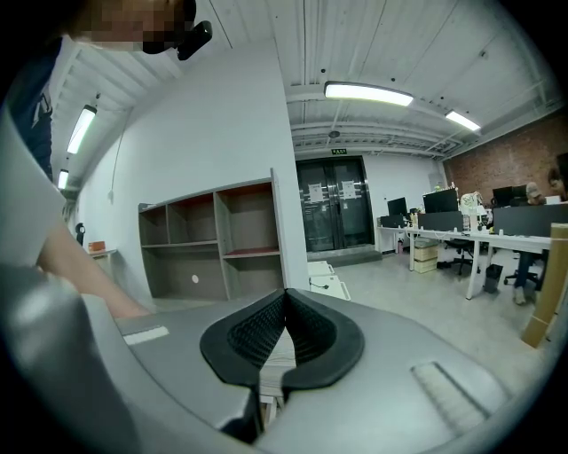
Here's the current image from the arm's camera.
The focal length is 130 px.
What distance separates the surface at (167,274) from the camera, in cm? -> The depth is 67.3 cm.
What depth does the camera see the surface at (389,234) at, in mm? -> The depth is 3088 mm.
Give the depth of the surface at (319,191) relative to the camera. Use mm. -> Around 3361 mm.
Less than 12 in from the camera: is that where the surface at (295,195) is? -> no
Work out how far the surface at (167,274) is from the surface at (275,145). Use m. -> Around 1.018 m.
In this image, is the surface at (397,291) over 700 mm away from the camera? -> yes
